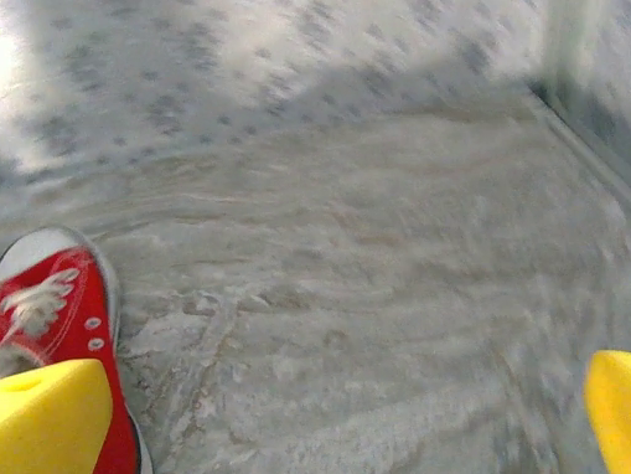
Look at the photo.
How far left/right must the TCP travel to sit in line with the shoe (cm)? Tell me briefly.
Answer:
19.4 centimetres left to line up with the shoe.
The marble at (370,307), left or right of the fingertips, and how much (cm)? Tell me briefly.
Answer:
1.8 centimetres right.
How far ahead of the fingertips, in the direction they point, is the shoe (cm)? Tell me briefly.
Answer:
About 19.6 centimetres along the axis.
